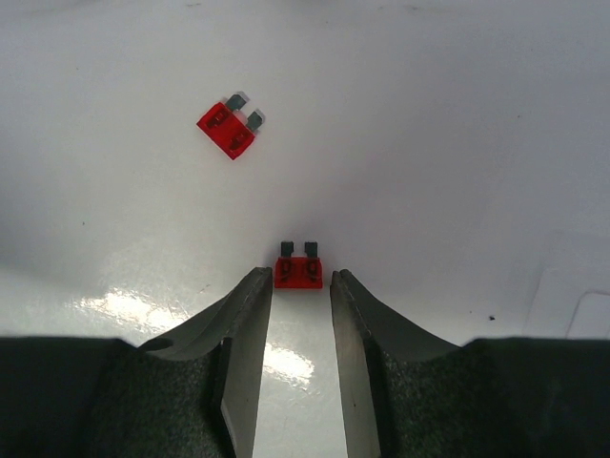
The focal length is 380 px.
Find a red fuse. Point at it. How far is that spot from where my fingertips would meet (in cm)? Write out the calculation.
Where the fingertips would meet: pixel (293, 277), depth ≈ 14.9 cm
Red fuse: pixel (233, 135), depth ≈ 13.8 cm
Ahead = object depth - fingertip depth = 13.8 - 14.9 = -1.1 cm
Right of the fingertips ≈ -2.2 cm
Down from the fingertips ≈ -5.3 cm
Total distance = √(ahead² + right² + down²) = √((-1.1)² + (-2.2)² + (-5.3)²) = 5.8 cm
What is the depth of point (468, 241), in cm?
15.1
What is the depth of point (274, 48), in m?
0.133
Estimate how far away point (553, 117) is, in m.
0.140
